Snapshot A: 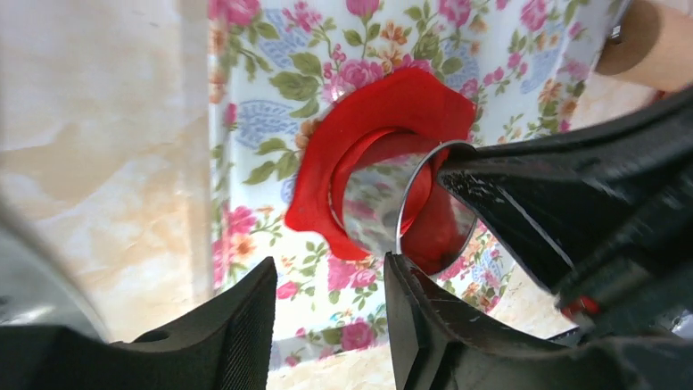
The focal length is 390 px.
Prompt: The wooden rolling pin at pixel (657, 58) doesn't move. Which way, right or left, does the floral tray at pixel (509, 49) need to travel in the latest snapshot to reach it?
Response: right

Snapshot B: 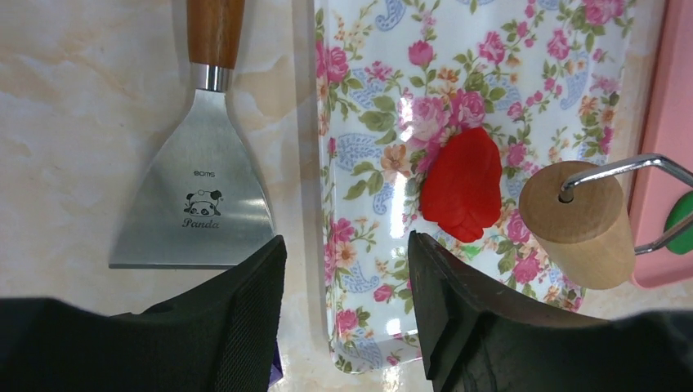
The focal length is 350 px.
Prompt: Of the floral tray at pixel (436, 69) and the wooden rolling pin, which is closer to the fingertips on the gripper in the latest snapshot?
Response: wooden rolling pin

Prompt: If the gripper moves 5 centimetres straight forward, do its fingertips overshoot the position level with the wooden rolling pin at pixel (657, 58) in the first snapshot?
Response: No

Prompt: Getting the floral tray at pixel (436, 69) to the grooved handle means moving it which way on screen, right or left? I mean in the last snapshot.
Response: left

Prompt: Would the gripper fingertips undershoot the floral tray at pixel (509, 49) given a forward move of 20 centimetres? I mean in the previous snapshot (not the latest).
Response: No

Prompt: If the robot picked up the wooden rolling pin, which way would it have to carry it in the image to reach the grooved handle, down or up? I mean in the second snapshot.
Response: up

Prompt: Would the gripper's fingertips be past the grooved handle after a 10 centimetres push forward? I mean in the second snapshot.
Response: Yes

